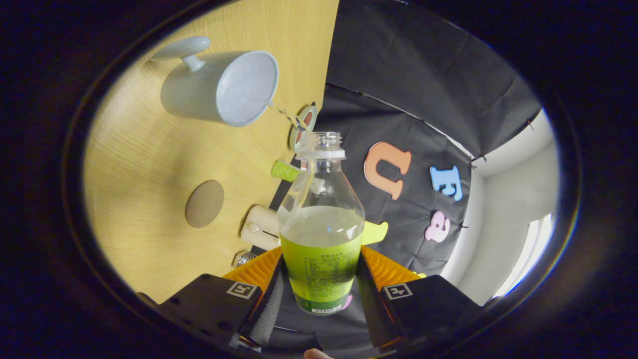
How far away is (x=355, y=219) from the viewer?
0.354 feet

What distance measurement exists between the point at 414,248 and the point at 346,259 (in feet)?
3.166

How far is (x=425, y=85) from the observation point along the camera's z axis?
59.9cm

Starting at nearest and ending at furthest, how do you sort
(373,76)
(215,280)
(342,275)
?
(215,280) → (342,275) → (373,76)

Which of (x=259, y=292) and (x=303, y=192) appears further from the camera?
(x=303, y=192)

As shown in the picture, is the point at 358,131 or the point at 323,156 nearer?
the point at 323,156

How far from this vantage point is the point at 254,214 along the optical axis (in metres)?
0.447

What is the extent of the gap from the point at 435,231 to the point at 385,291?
1.064 m

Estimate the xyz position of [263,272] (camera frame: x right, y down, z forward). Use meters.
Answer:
(-0.045, 0.077, 0.096)

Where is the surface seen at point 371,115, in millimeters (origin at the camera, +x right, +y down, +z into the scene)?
(276, -440, 820)

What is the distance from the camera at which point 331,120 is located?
0.808 m

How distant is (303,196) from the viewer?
0.355 ft

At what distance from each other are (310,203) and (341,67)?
0.971 metres

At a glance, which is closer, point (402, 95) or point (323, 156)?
point (323, 156)

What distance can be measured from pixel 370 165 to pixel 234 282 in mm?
816

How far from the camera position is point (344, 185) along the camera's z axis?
115mm

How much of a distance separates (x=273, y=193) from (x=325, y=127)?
467mm

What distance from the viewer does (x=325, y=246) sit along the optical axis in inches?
3.84

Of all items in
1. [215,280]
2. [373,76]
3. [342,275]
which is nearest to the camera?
[215,280]

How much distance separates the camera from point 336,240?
0.099 metres

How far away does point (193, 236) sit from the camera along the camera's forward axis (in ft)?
0.711

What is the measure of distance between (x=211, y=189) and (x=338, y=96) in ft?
2.852

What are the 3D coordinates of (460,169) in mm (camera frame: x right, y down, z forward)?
(1068, -115, 896)
